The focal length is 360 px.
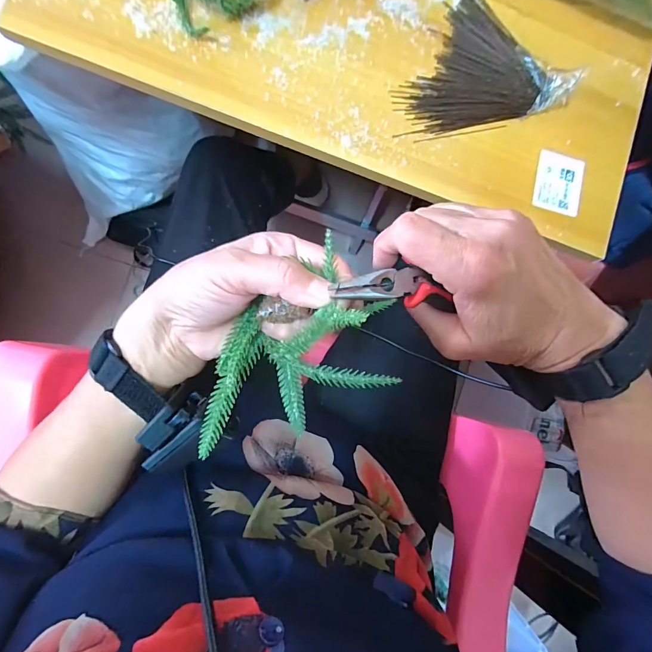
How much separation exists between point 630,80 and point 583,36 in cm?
6.9

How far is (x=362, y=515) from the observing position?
26.4 centimetres

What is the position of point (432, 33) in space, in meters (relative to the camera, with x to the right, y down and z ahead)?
(0.102, -0.282, 0.380)

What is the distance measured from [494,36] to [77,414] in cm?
49.3

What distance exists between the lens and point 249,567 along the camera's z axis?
0.197m

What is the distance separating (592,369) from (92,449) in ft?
0.992

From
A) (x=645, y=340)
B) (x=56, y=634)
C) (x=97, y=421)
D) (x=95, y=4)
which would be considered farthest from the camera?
(x=95, y=4)

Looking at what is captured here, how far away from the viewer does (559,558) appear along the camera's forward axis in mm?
370

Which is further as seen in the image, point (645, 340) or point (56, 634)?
point (645, 340)

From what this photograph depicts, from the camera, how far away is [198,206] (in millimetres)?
418

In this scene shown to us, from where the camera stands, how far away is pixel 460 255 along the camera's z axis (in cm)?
18.5

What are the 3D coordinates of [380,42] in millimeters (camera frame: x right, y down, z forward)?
(51, -269, 371)

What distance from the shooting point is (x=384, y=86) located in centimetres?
36.7

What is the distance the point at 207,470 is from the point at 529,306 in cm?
23.8

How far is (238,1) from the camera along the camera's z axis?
0.338 metres

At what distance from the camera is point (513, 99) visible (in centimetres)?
38.2

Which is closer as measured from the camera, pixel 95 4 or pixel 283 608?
pixel 283 608

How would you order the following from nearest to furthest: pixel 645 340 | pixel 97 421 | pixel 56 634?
1. pixel 56 634
2. pixel 645 340
3. pixel 97 421

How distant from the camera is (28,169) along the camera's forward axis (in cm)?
80.6

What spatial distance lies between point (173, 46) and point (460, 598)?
0.577 m

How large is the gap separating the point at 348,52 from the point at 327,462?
381 mm

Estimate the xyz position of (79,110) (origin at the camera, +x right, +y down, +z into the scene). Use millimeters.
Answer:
(-371, -319, 558)

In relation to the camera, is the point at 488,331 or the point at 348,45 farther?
the point at 348,45
